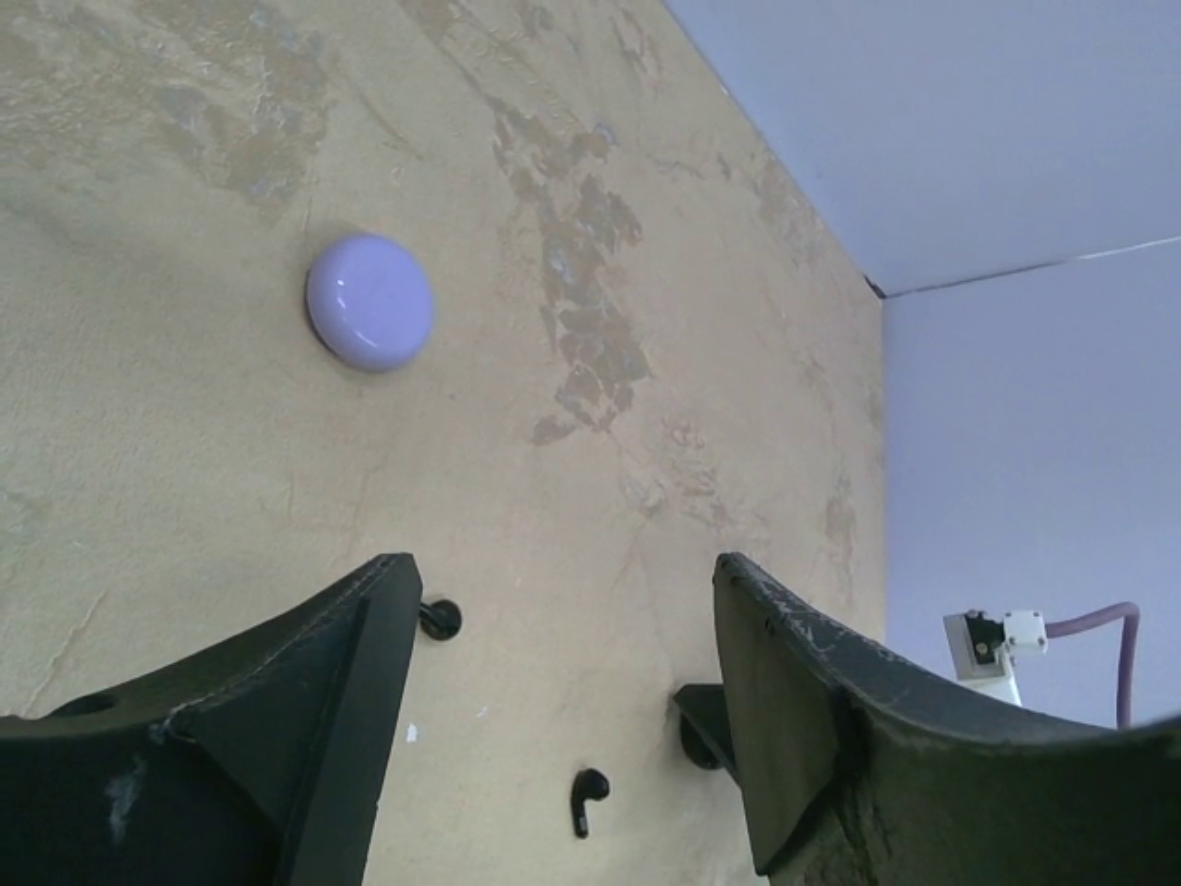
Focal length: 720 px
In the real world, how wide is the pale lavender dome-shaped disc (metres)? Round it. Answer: 0.05 meters
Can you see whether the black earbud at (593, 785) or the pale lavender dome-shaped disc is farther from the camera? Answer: the black earbud
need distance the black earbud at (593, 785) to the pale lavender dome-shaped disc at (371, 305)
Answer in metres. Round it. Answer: 0.25 meters
